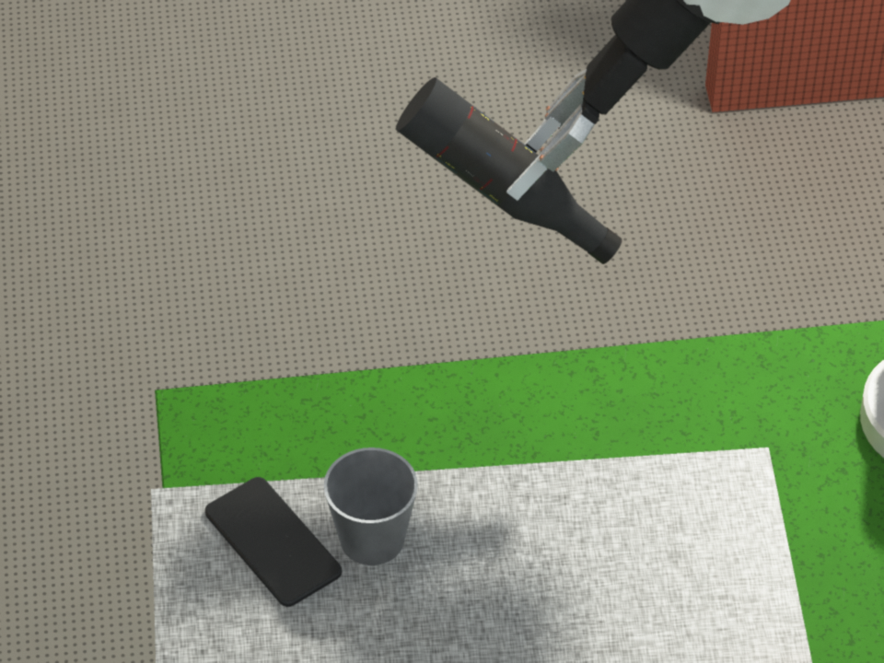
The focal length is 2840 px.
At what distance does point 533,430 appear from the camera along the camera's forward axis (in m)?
2.78

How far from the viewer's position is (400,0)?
164.78 inches

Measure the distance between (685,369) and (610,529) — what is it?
8.37 inches

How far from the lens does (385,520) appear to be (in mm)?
2600

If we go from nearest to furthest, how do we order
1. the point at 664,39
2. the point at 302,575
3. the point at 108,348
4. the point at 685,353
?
the point at 664,39, the point at 302,575, the point at 685,353, the point at 108,348

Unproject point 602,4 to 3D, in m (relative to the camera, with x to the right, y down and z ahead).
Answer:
(0.237, -0.482, 4.182)

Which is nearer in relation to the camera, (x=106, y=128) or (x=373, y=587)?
(x=373, y=587)

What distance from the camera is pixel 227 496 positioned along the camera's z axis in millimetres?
2713

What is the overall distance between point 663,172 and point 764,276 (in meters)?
0.23

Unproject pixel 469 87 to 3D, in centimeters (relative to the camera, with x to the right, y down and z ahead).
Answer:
(3.9, -34.9, 407.0)

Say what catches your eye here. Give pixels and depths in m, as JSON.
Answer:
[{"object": "phone", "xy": [273, 541], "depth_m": 2.679}, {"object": "bottle", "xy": [498, 167], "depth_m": 2.568}]

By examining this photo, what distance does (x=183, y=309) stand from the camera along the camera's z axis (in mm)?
3801

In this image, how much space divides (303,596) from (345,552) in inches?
2.52

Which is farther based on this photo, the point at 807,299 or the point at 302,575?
the point at 807,299

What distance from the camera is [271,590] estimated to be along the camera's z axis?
8.682 feet

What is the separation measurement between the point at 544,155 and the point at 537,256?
1.34m

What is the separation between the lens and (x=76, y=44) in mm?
4124

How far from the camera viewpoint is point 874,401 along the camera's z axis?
2757 millimetres
